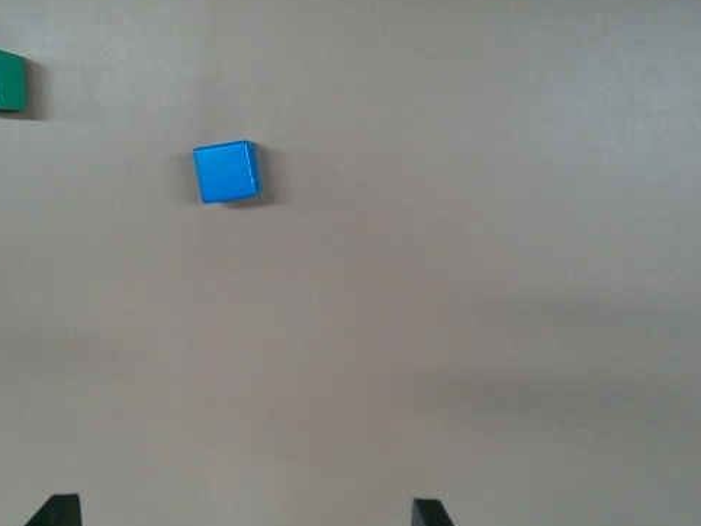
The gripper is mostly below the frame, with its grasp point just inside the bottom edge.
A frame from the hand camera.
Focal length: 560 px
1. Quick one: lateral offset from the jaws to the blue block at (225,166)? [inches]
Left: 1.7 inches.
2. Still short of the blue block at (225,166) after the jaws advance 10 inches straight ahead? Yes or no?
Yes.
3. how about the blue block at (225,166), up or down from the tool axis in the gripper cam?
Up.
